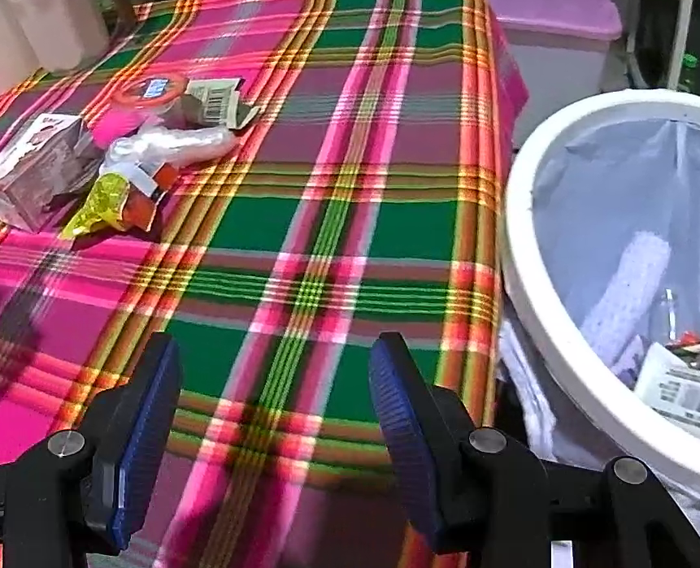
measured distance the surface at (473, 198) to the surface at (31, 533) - 8 inches
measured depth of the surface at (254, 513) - 6 inches
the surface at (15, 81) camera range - 15 inches
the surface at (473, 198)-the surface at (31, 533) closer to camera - the surface at (31, 533)
